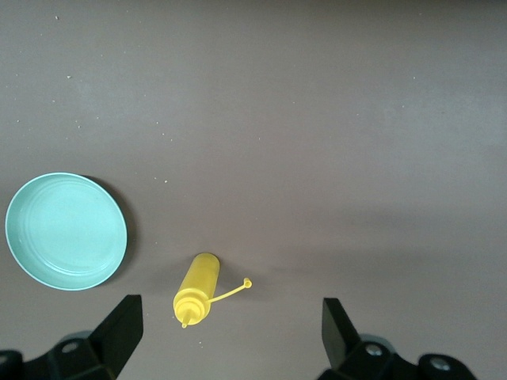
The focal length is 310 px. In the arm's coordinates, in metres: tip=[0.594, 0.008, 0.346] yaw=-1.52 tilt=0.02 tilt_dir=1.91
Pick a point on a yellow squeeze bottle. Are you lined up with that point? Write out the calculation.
Yellow squeeze bottle: at (192, 301)
Spot straight below the gripper: (251, 201)
Error right in the picture ≈ -0.069 m
Error up in the picture ≈ -0.100 m
Picture right, in the arm's axes = (cos(yaw), sin(yaw)) = (cos(-1.52), sin(-1.52)) = (0.051, -0.999)
Picture up, in the arm's axes = (-sin(yaw), cos(yaw)) = (0.999, 0.051)
Move = error right × picture right + error up × picture up = -0.069 × (0.051, -0.999) + (-0.100) × (0.999, 0.051) = (-0.103, 0.064) m
New position = tip + move = (0.594, 0.008) + (-0.103, 0.064) = (0.491, 0.072) m
Length of the move = √((-0.103)² + 0.064²) = 0.121 m
Lined up (within 0.02 m)? 0.121 ≥ 0.02, so no
